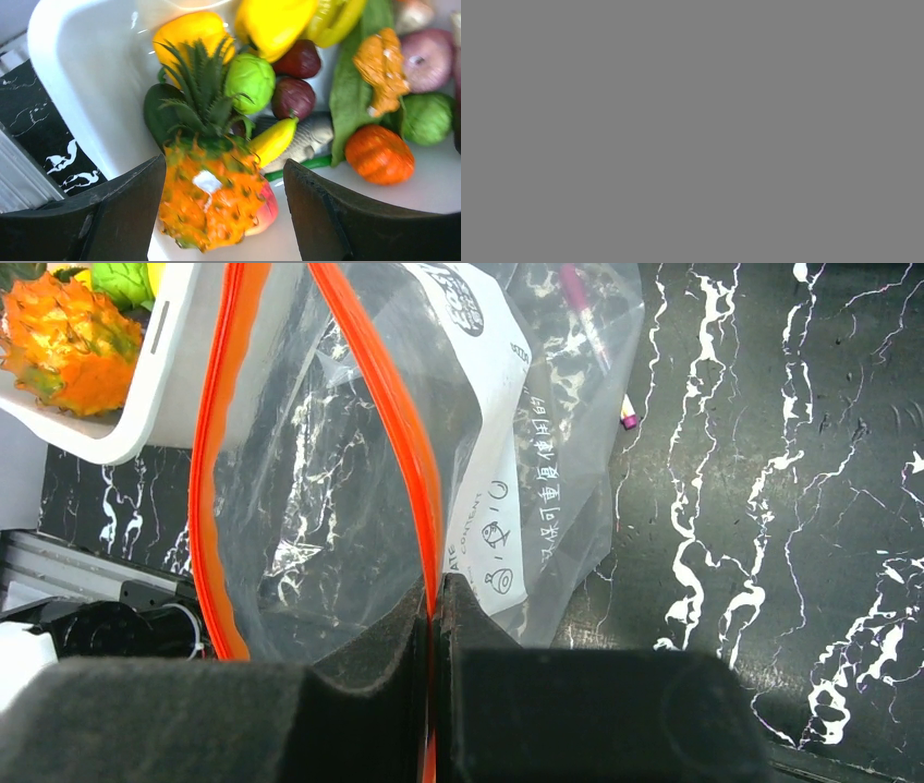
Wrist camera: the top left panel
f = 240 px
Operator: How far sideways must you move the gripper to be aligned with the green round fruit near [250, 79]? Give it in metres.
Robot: right: 0.027 metres
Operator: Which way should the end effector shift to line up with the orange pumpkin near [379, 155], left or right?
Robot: right
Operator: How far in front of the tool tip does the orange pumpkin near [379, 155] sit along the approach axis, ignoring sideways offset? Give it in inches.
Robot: 2.9 inches
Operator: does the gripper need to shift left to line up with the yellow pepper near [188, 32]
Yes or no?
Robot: yes
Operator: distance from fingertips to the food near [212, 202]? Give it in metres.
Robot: 0.049 metres
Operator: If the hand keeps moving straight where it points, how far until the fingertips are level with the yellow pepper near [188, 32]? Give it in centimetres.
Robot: 14.2 centimetres
